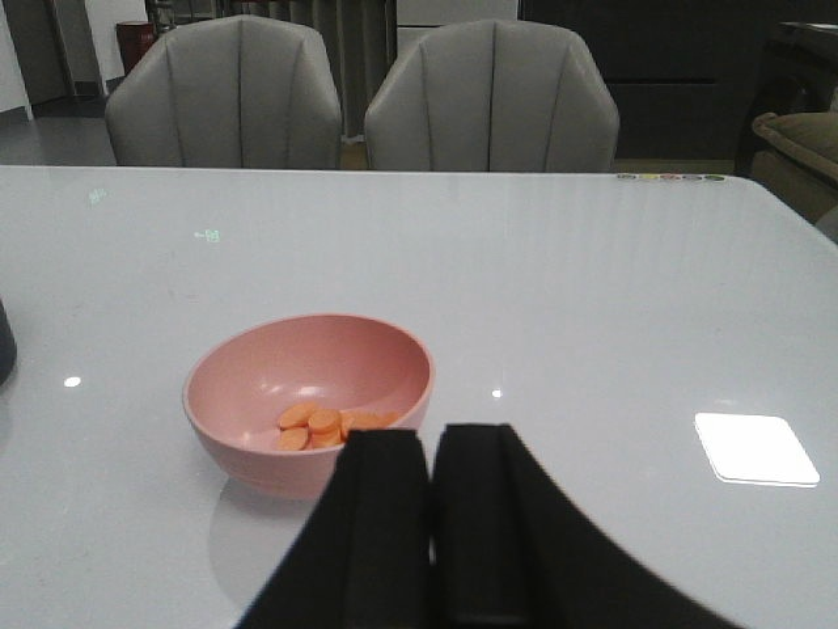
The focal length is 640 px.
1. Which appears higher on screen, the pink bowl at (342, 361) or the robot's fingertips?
the pink bowl at (342, 361)
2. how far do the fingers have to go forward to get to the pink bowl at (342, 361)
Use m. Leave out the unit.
0.282
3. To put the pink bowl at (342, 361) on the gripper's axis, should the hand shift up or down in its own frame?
down
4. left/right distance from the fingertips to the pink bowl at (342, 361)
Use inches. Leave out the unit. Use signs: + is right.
-2.1
